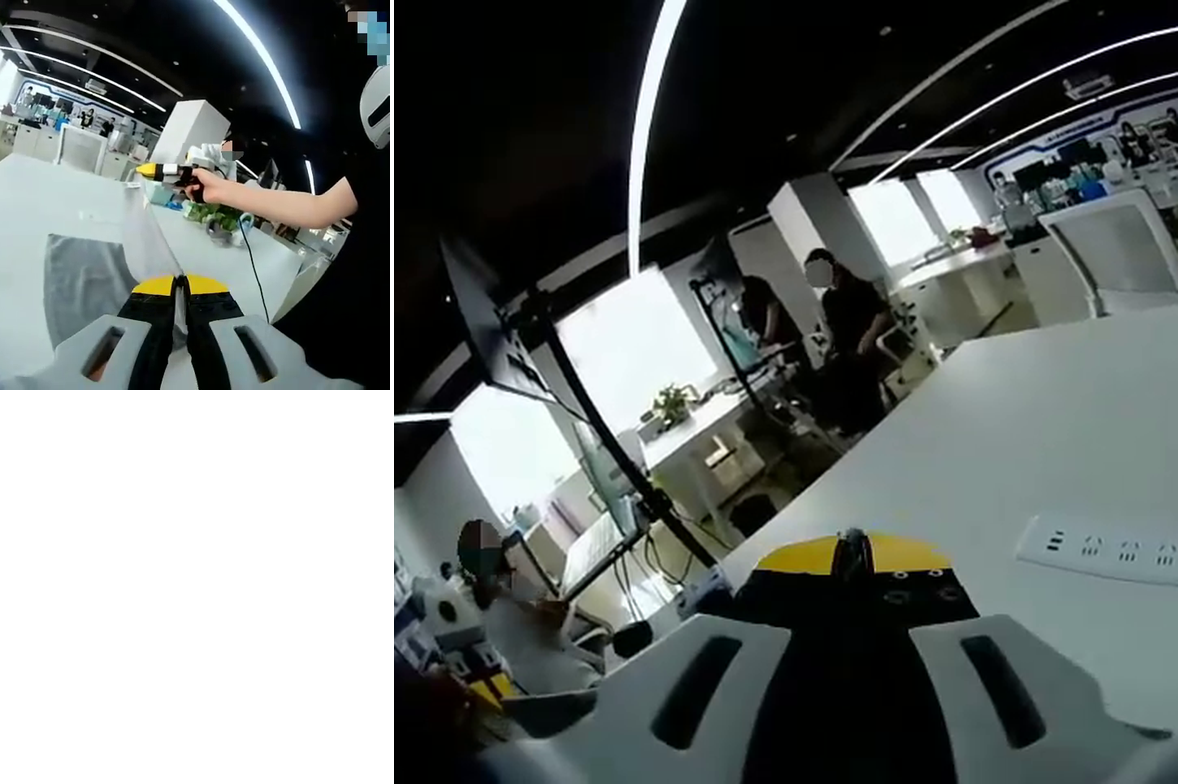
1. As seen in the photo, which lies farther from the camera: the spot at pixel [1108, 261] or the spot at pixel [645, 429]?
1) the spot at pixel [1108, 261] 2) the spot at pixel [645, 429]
2)
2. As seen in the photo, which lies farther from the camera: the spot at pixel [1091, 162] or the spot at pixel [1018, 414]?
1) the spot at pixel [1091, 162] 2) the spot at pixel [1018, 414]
1)
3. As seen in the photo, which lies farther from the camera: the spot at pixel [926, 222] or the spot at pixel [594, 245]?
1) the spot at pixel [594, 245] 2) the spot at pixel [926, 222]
2)
